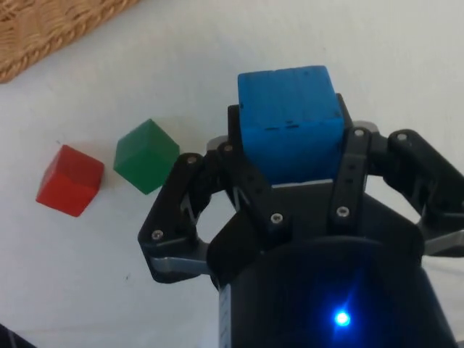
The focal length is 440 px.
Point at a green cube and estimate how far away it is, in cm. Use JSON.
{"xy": [147, 154], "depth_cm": 44.6}
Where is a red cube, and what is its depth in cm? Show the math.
Position in the image: (69, 185)
Endpoints: (57, 209), (84, 154)
Size in the image = √((84 - 57)² + (209 - 154)²) = 61 px
True size ≈ 6.7 cm
Depth = focal length × true size / size in the image = 440 × 6.7 / 61 = 48.3 cm
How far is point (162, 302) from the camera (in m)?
0.70
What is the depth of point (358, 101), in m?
0.49
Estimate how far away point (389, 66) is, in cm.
46.5
